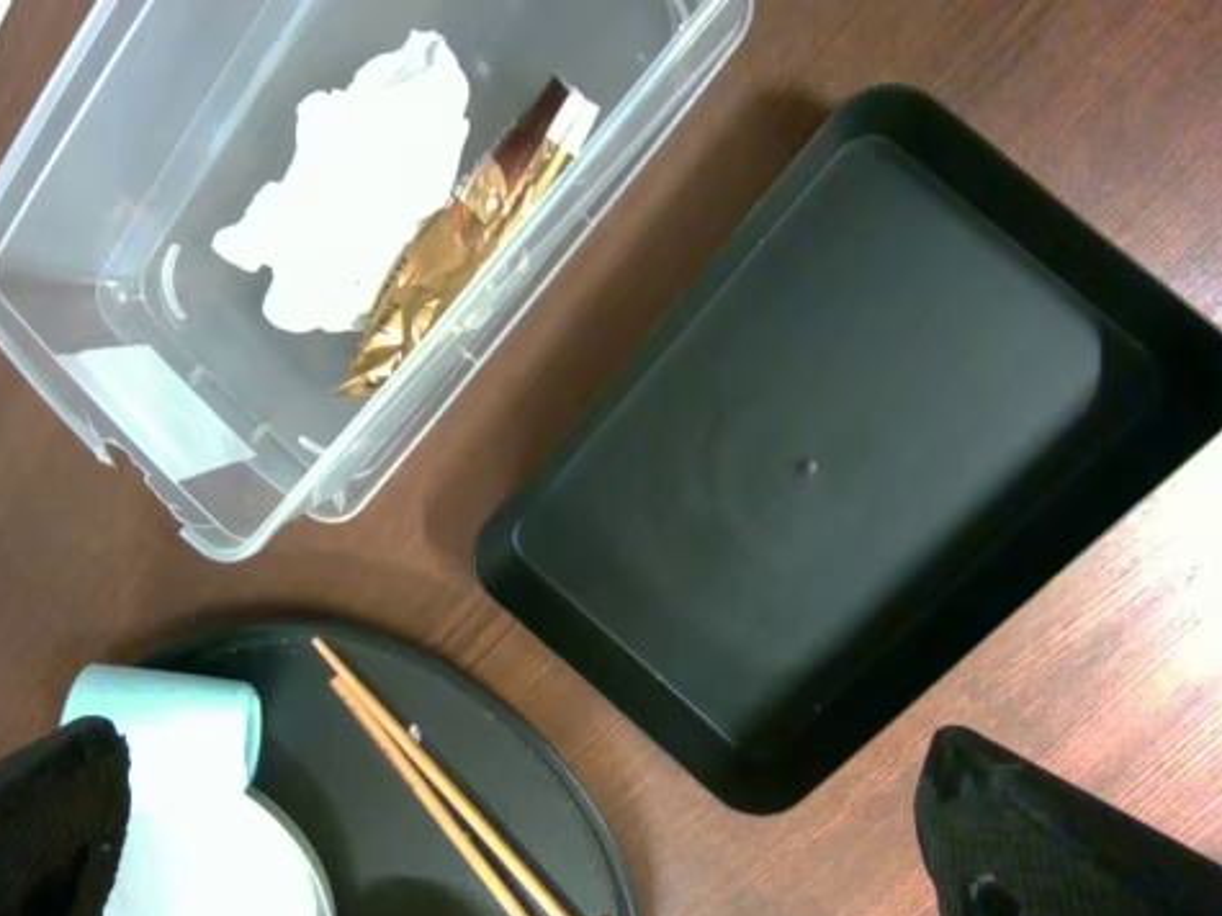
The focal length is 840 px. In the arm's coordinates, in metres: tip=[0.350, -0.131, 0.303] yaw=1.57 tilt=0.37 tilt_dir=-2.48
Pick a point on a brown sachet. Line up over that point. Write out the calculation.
Brown sachet: at (459, 240)
Where the gripper would land: (678, 446)
Offset right in the picture ≈ -0.097 m
Offset up in the picture ≈ 0.094 m
Picture right, in the arm's axes = (cos(yaw), sin(yaw)) = (cos(1.57), sin(1.57)) = (0.001, 1.000)
Picture up, in the arm's axes = (-sin(yaw), cos(yaw)) = (-1.000, 0.001)
Move = offset right * picture right + offset up * picture up = -0.097 * (0.001, 1.000) + 0.094 * (-1.000, 0.001) = (-0.094, -0.097) m
Goal = tip + move = (0.350, -0.131) + (-0.094, -0.097) = (0.256, -0.228) m
Length of the move = sqrt((-0.094)^2 + (-0.097)^2) = 0.135 m
Lined up already (within 0.02 m)? 0.135 >= 0.02, so no
